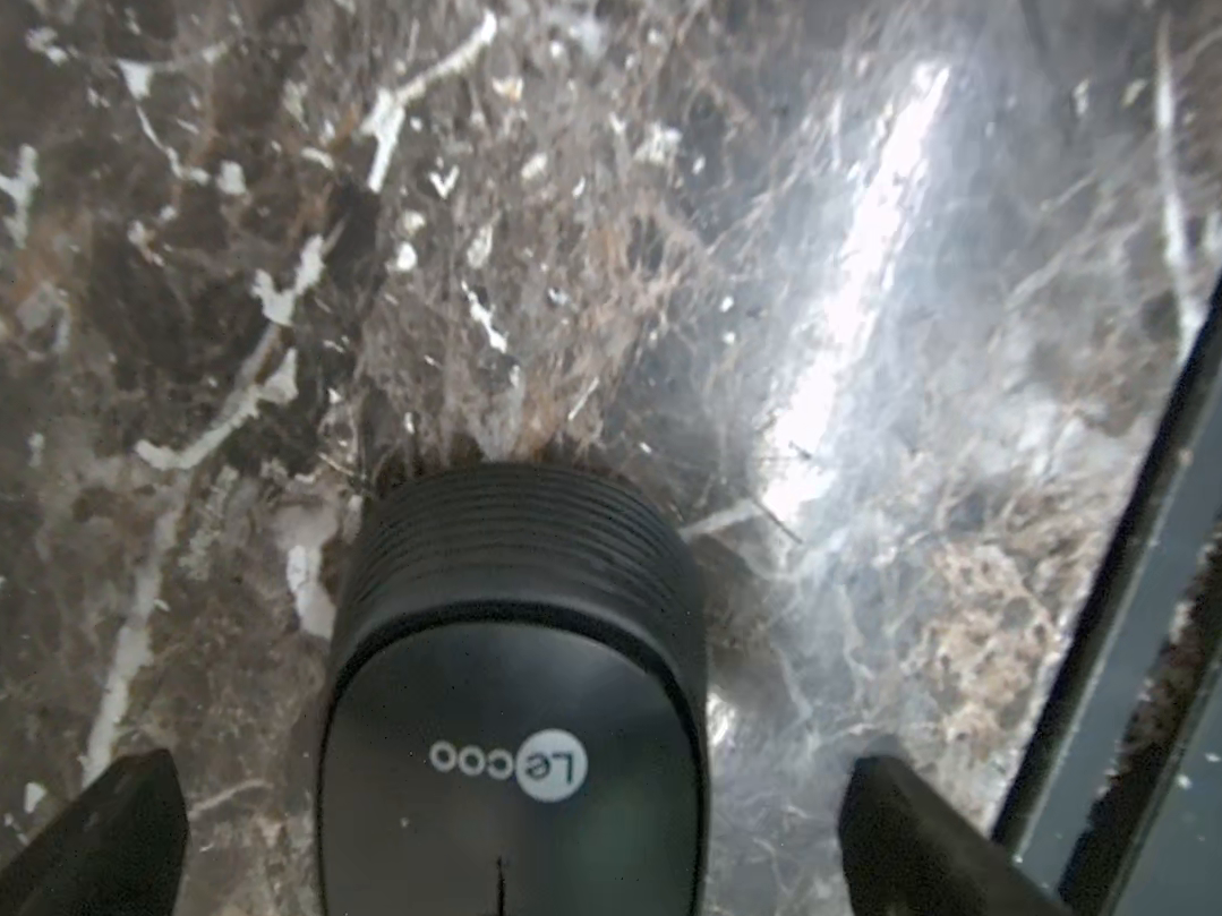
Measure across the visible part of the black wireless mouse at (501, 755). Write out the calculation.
Physical size: about 5.4 cm
Edges: (321, 755), (705, 755)
Size in pixels = 705 - 321 = 384 px
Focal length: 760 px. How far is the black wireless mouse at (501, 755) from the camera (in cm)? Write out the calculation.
Distance = focal length * physical size / size in pixels = 760 * 5.4 / 384 = 10.7 cm
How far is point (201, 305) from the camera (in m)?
0.126
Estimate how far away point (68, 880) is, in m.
0.073
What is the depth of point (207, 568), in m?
0.131
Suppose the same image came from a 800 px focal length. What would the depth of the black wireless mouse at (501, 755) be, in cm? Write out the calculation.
Distance = focal length * physical size / size in pixels = 800 * 5.4 / 384 = 11.2 cm
